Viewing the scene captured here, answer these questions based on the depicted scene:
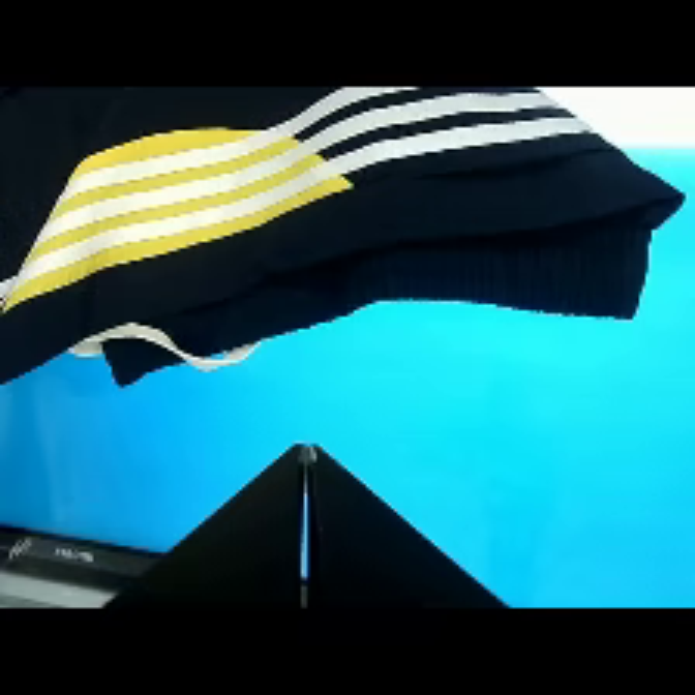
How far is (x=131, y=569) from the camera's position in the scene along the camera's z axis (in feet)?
1.617
